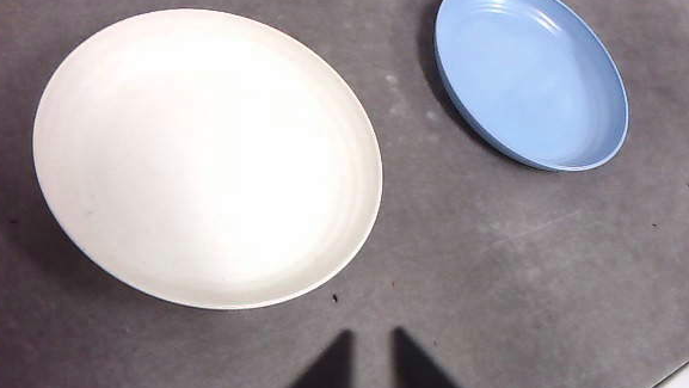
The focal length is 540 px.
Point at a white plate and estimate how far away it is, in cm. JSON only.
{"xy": [208, 155], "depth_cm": 34.5}
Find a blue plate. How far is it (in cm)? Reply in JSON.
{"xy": [531, 71], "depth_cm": 50.0}
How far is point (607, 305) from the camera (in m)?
0.430
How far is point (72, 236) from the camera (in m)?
0.274
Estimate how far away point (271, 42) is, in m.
0.375
